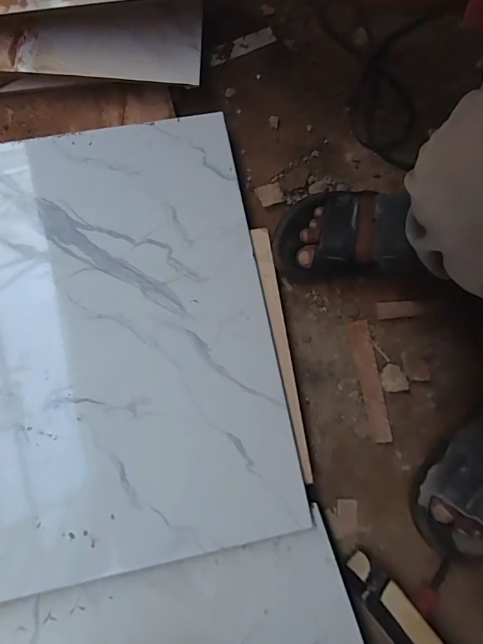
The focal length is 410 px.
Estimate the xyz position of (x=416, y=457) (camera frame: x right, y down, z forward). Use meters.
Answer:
(0.207, 0.148, 0.611)

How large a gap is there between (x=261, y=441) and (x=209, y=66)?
19.84 inches

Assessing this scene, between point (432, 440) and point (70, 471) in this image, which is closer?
point (70, 471)

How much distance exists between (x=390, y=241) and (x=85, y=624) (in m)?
0.524

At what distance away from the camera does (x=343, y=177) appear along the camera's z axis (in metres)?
0.575

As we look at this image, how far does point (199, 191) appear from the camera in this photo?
1.649 feet

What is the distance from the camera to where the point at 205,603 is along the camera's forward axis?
53.1 centimetres

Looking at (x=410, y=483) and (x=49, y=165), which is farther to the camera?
(x=410, y=483)

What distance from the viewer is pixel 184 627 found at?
1.741ft

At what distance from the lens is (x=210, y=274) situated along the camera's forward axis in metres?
0.509

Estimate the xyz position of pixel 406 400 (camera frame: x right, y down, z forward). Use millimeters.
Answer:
(201, 82, 604)

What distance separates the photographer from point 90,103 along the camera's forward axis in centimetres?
50.3

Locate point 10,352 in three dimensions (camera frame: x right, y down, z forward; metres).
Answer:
(-0.267, 0.031, 0.470)

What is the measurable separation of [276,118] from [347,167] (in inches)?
4.86

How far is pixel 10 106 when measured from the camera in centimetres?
48.5

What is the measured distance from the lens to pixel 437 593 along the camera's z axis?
2.024 ft

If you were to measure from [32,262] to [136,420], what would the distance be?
0.718ft

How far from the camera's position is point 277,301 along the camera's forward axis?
0.547 metres

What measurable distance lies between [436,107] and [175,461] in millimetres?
575

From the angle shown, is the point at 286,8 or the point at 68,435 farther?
the point at 286,8

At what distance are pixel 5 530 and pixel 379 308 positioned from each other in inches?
19.65
